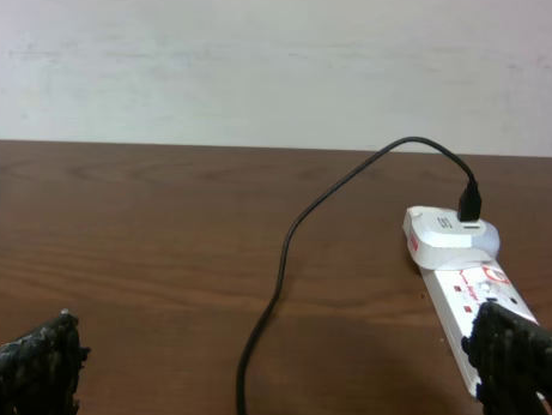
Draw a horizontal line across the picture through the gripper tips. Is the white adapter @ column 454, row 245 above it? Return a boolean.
True
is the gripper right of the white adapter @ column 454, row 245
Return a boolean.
False
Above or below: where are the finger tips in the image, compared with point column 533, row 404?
Above
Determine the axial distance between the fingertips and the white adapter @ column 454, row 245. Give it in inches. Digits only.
8.0
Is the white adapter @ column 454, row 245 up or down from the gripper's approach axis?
down
